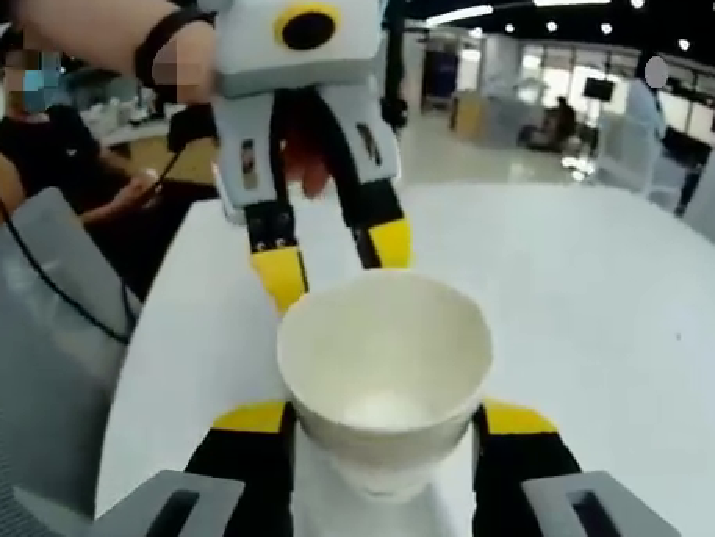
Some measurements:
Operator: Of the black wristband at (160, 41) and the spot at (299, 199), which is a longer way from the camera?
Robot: the spot at (299, 199)
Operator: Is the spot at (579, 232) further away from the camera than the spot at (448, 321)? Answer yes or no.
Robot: yes
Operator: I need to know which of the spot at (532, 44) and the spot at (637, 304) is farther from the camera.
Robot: the spot at (532, 44)
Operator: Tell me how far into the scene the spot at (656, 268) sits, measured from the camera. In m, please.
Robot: 0.394 m
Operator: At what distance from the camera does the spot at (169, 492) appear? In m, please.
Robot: 0.053 m
